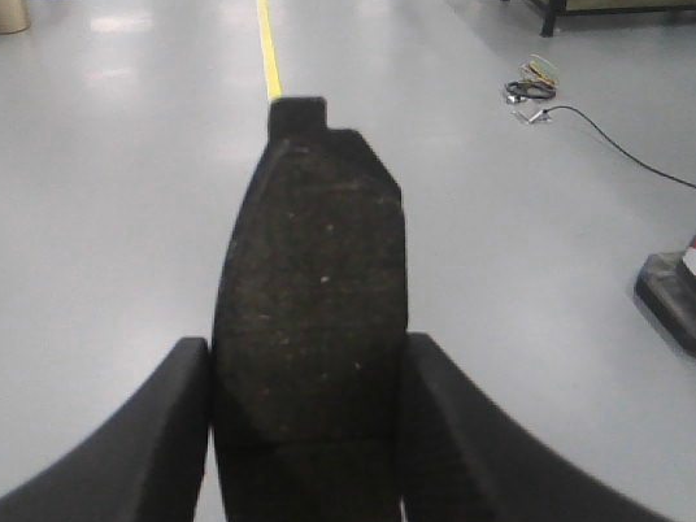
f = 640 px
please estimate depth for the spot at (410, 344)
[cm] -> It's about 12 cm away.
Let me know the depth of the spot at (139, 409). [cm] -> 10 cm.
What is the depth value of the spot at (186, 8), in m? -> It's roughly 3.44 m from the lens.
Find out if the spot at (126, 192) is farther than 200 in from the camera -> Nope.
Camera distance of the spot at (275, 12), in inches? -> The spot at (275, 12) sits about 135 in away.
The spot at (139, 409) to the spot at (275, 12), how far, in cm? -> Best guess: 362 cm.
